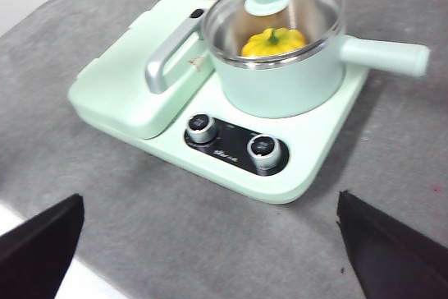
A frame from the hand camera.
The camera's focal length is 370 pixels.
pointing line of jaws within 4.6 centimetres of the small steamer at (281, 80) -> no
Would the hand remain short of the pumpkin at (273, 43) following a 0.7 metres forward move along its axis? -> no
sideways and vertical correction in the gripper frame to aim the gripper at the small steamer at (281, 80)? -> It's 0.08 metres to the right and 0.03 metres down in the gripper's frame.
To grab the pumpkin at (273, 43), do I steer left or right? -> Right for the pumpkin at (273, 43).
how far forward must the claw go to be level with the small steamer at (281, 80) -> Roughly 0.27 metres.
